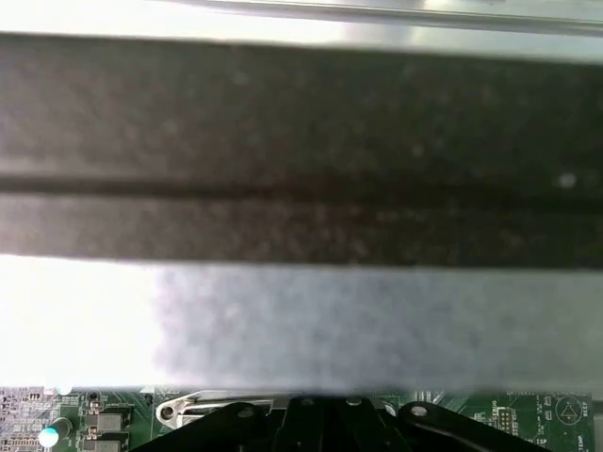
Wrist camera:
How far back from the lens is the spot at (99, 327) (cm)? 11.2
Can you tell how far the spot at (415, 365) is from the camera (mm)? 117
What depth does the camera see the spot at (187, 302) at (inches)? 4.6
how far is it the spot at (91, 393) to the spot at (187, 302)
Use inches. 3.3
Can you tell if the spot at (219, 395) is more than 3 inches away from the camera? Yes.
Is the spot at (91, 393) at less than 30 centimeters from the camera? Yes.
